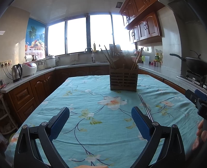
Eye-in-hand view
(1) From the camera, how far is the holder at column 123, row 81? Answer in metres. Just the number.
Solution: 0.4
(2) Find the distance between the sink tap at column 93, row 57 and pixel column 151, row 59. Answer in metres. Just the number.
Solution: 1.3
(3) Is the distance from the camera to pixel column 97, row 139 greater than the distance to the sink tap at column 93, row 57? Reply YES or NO.
Solution: NO.
(4) What's the z-distance of pixel column 151, row 59 from the camera? Answer in metres. Just the number.
Solution: 1.3
(5) Of pixel column 50, row 49 and pixel column 58, row 144, which one is farther from the camera?
Solution: pixel column 50, row 49
(6) Which is more close to camera, pixel column 76, row 69 or pixel column 131, row 108?
Solution: pixel column 131, row 108
